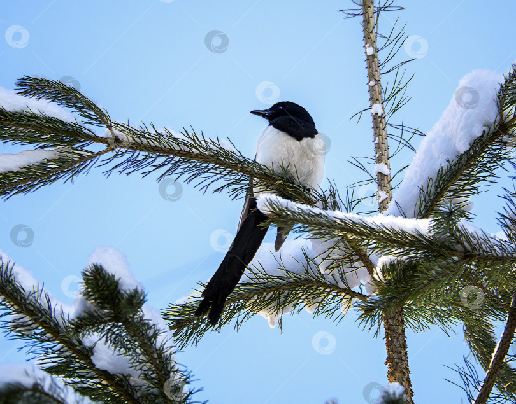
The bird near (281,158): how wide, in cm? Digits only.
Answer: 11.5
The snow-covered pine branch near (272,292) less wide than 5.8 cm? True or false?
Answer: False
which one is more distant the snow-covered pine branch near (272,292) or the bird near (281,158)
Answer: bird
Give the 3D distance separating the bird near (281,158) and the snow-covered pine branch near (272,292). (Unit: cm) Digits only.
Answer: 25.2
